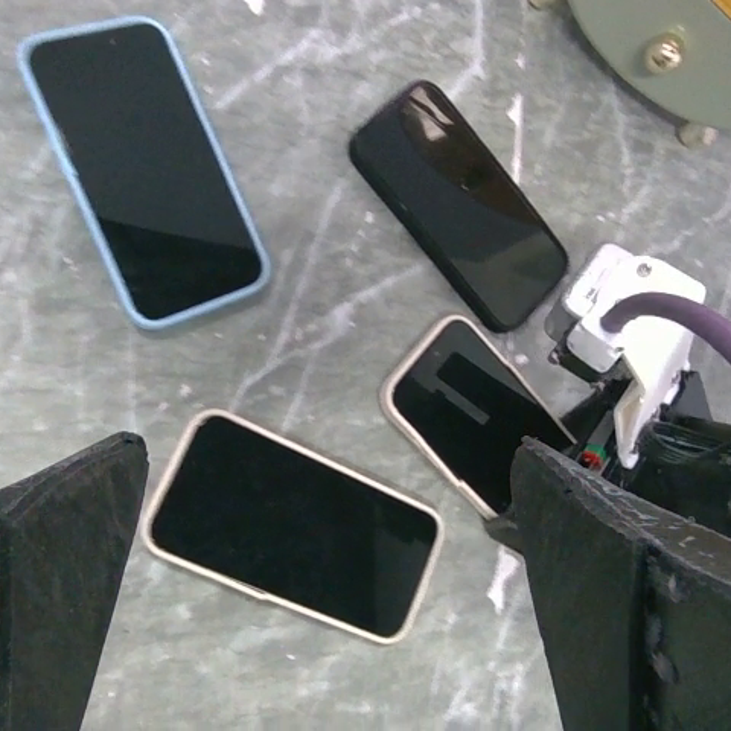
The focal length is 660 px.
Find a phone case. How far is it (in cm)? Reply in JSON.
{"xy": [217, 577], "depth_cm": 31.5}
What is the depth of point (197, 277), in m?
0.327
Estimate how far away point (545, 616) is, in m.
0.122
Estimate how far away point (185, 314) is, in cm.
32.3
